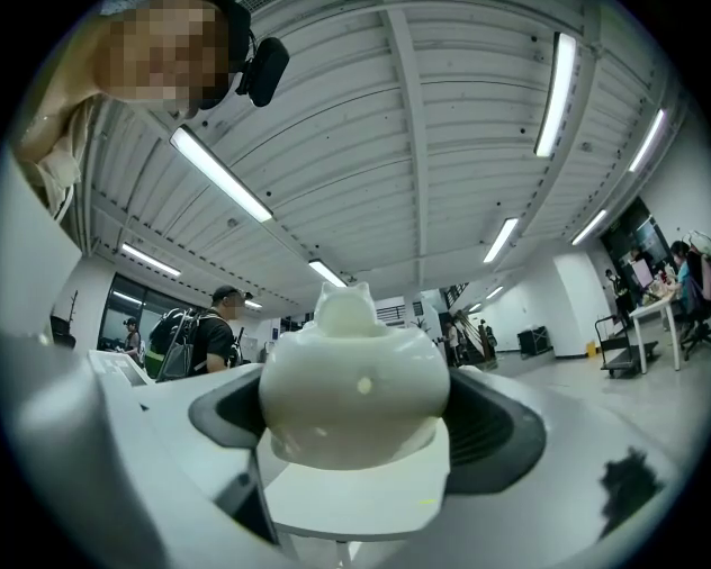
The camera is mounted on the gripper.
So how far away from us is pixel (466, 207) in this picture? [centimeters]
Approximately 206.0 centimeters

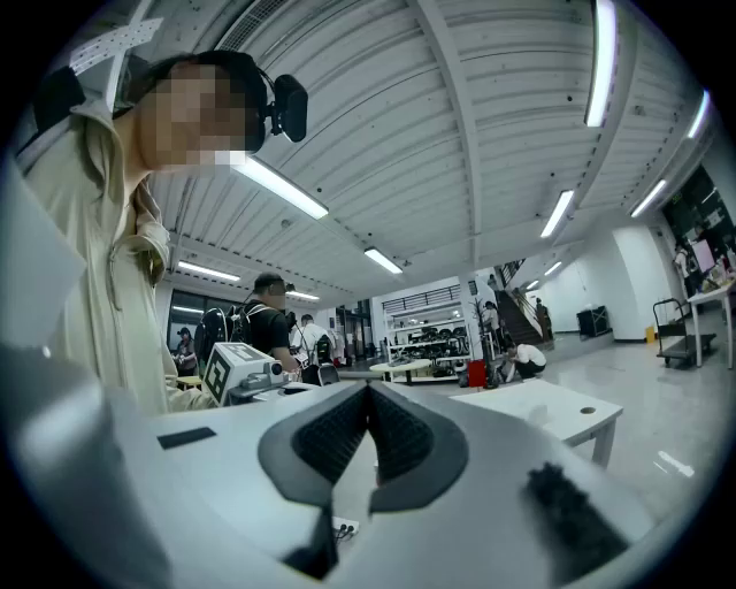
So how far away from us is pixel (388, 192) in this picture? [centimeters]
Approximately 195.7 centimeters

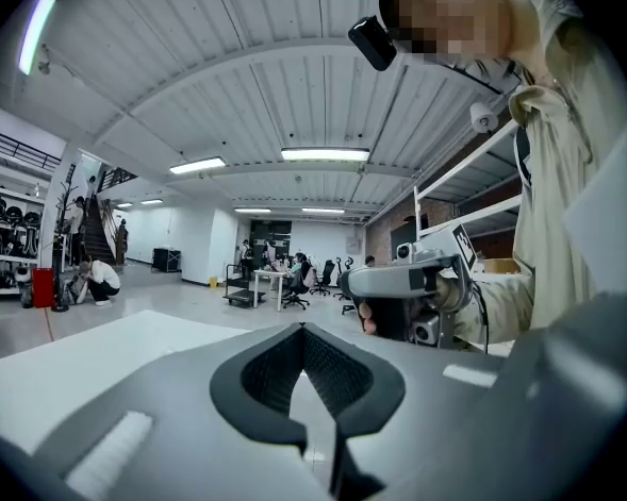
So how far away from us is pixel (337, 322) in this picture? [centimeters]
Approximately 269.9 centimeters

